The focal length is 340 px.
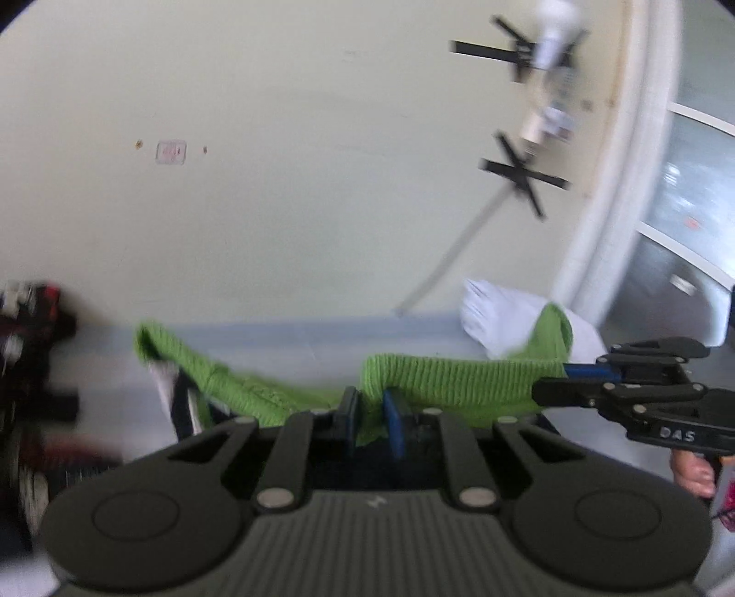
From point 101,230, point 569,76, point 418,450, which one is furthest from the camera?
point 569,76

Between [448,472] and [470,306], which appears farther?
[470,306]

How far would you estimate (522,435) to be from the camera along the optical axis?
8.4 cm

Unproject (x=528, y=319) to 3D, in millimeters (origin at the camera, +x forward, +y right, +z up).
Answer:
(469, 225, -7)

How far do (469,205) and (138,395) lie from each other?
508 millimetres

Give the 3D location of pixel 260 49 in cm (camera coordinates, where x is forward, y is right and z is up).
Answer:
(27.2, -12.4, 28.8)

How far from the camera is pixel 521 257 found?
0.603 m

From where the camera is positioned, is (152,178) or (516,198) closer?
(152,178)

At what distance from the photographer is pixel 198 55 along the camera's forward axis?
0.247m

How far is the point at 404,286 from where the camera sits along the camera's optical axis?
1.719 feet

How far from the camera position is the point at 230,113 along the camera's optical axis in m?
0.302

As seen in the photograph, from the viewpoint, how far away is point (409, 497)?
59 millimetres

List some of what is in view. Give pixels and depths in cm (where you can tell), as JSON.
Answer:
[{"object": "white cloth", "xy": [497, 321], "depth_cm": 47.1}, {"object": "table", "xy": [115, 367], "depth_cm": 29.8}, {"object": "small sock", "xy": [459, 381]}]

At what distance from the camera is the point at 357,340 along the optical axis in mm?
443

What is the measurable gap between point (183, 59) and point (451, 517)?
421 millimetres

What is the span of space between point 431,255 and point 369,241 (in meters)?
0.110

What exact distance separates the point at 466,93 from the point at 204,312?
0.465 meters

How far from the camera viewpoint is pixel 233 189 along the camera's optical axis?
35.1 centimetres
